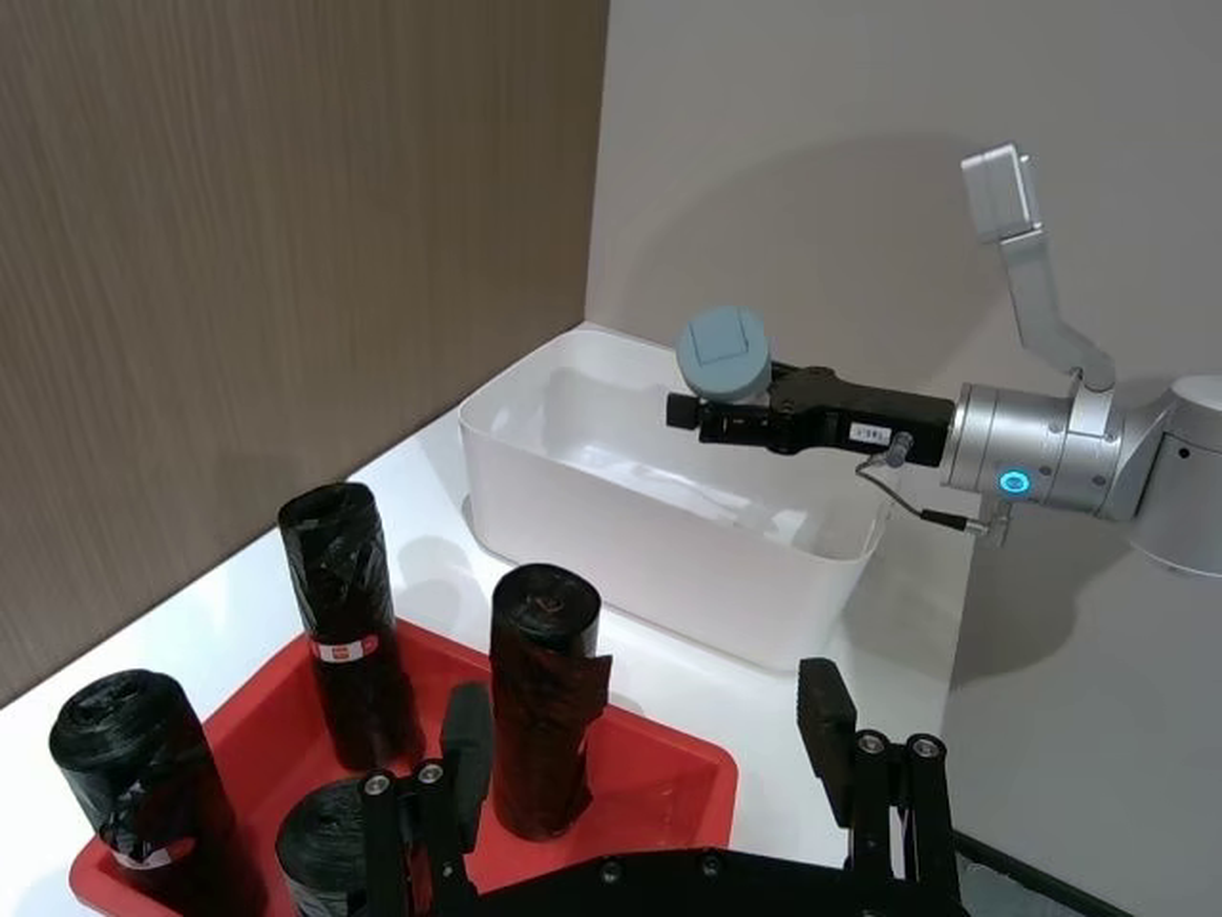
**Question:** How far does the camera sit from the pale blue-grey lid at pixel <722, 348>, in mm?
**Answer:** From the lens, the pale blue-grey lid at pixel <722, 348> is about 410 mm away.

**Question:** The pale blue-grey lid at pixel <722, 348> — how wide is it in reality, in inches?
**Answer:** The breadth of the pale blue-grey lid at pixel <722, 348> is about 1.9 in.

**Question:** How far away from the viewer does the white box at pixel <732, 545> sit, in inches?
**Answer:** The white box at pixel <732, 545> appears at a camera distance of 17.3 in.

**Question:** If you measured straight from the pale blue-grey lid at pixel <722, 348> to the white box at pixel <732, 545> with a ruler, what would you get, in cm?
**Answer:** The Euclidean distance from the pale blue-grey lid at pixel <722, 348> to the white box at pixel <732, 545> measures 11.5 cm.

